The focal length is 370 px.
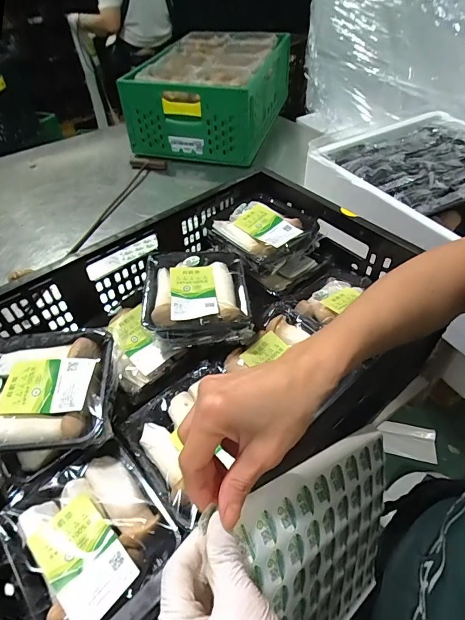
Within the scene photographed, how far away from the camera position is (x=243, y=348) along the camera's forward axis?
0.50 metres

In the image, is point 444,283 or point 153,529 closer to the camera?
point 444,283

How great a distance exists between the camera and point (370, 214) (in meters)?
0.66

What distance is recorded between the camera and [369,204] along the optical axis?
0.66 m

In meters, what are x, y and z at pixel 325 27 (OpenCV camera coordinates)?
(0.303, -0.918, 1.204)

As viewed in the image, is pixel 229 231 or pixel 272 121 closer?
pixel 229 231

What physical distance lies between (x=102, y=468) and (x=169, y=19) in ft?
6.78

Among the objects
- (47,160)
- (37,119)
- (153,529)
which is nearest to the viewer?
(153,529)

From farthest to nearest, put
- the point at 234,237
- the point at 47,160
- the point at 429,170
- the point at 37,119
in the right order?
the point at 37,119 > the point at 47,160 > the point at 429,170 > the point at 234,237

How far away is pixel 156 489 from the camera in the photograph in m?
0.38

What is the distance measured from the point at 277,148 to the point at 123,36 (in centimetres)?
111.0

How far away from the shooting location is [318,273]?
0.59 metres

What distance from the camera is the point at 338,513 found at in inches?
12.37

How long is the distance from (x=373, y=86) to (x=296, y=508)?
1.28 meters

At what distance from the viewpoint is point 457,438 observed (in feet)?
4.22

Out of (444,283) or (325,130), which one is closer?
(444,283)

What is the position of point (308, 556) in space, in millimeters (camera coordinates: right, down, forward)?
(58, 190, 286)

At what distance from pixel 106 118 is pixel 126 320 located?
202.6 cm

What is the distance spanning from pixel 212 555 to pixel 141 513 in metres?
0.16

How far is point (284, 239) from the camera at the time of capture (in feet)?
1.83

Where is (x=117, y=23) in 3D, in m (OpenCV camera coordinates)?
(-0.520, -1.298, 1.681)

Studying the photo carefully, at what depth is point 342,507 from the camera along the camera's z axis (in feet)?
1.04

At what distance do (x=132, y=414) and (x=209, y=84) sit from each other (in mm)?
887
